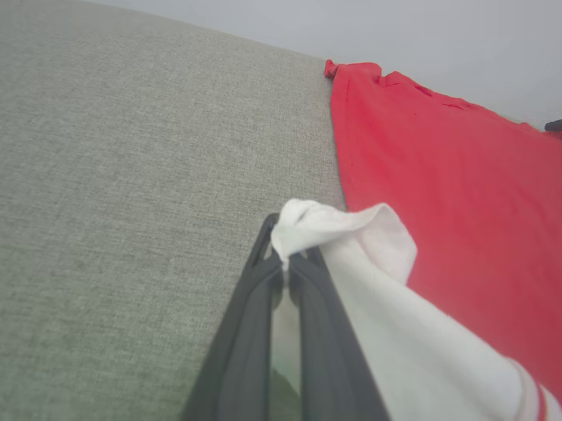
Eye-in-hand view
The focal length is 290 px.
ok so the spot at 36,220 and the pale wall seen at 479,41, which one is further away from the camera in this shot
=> pale wall seen at 479,41
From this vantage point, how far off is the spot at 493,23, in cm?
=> 43.4
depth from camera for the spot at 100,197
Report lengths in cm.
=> 14.5
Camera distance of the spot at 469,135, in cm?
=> 27.2
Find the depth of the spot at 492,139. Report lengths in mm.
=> 278
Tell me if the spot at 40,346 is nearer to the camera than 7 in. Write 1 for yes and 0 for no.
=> 1
